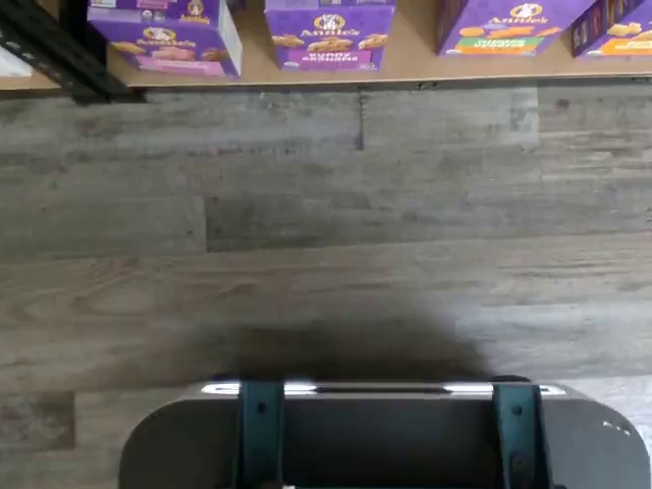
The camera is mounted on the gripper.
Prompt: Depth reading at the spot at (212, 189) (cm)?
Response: 91.8

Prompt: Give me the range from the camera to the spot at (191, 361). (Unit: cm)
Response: 91.0

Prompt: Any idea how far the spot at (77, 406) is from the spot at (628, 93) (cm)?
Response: 93.9

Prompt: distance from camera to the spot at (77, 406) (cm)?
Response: 90.6

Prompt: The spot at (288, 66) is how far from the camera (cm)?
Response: 83.8

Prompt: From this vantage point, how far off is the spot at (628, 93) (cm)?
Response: 92.8

